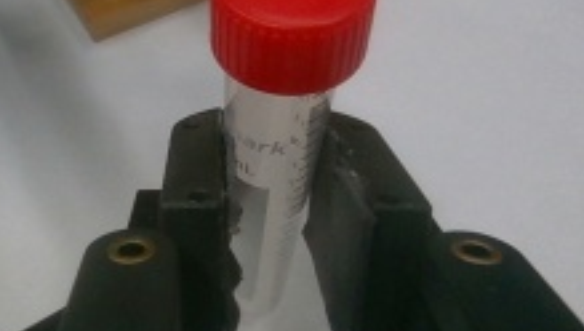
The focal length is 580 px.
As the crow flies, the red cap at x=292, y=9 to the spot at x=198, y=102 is 0.201 m.
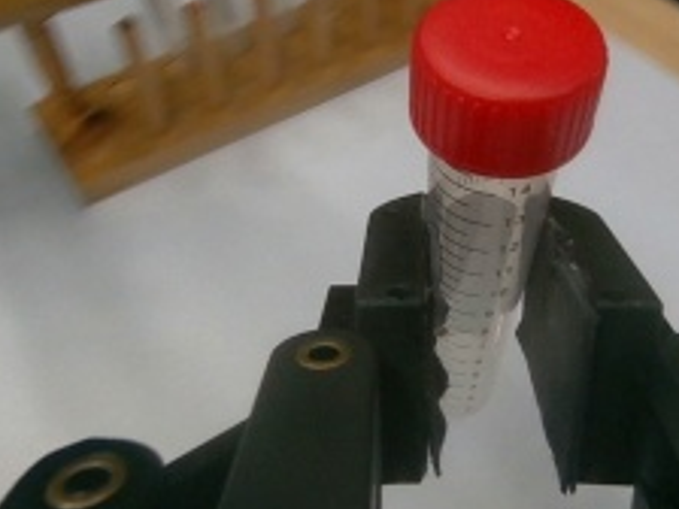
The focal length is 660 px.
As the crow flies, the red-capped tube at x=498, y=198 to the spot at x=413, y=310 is 0.016 m.
